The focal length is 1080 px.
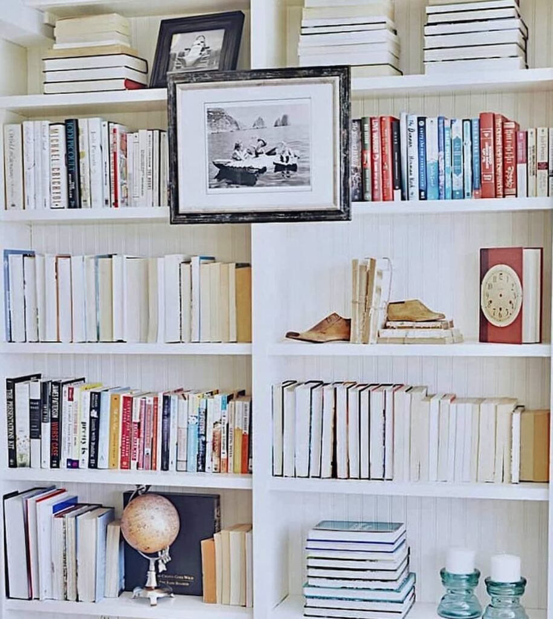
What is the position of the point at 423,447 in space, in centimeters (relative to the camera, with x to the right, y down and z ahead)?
(37, 35, 273)

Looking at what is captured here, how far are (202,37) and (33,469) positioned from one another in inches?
49.8

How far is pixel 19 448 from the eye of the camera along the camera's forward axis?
299 cm

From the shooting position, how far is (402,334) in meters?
2.73

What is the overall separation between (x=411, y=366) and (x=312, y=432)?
339 mm

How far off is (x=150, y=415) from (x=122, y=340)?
0.22 metres

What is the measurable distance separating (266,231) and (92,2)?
77cm

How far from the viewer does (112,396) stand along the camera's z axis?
295cm

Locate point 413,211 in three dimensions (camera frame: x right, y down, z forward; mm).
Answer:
(340, -245, 2686)

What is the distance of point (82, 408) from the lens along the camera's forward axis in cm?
295

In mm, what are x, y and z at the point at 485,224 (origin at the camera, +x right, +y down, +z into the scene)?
(550, -223, 2834)

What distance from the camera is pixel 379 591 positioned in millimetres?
2727

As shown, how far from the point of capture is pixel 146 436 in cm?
291

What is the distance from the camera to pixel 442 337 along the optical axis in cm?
270

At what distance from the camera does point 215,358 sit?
3029 mm

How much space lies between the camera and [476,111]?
2.83 metres

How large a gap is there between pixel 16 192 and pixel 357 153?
37.3 inches

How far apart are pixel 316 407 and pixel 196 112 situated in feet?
2.71
